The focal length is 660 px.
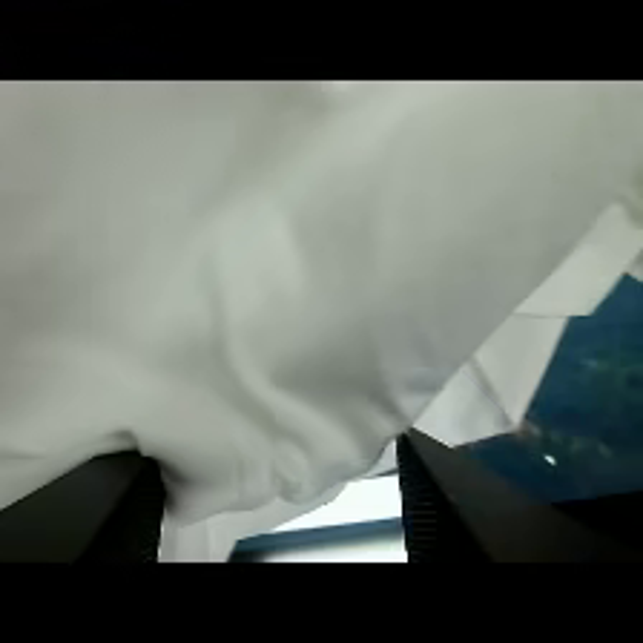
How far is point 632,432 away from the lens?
197 mm

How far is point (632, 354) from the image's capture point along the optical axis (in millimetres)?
188

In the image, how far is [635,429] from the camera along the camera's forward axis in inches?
7.75
